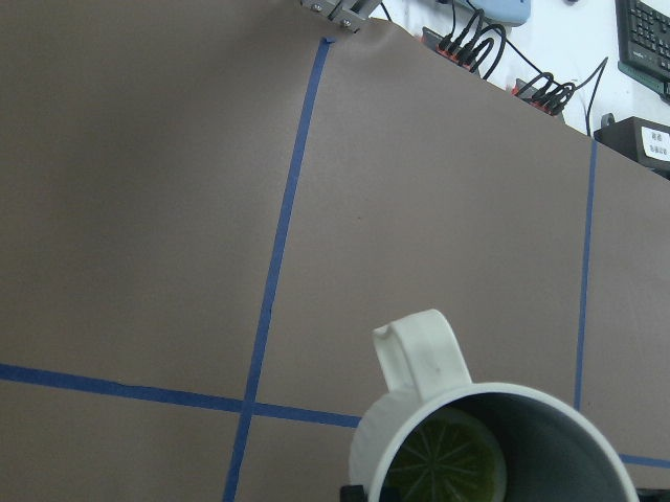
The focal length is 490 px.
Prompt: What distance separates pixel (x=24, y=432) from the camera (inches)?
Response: 13 inches.

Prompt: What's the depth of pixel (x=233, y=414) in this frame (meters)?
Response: 0.39 meters.

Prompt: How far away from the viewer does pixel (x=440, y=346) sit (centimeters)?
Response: 16 centimeters.

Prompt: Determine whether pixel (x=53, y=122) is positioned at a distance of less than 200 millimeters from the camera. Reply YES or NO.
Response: NO.

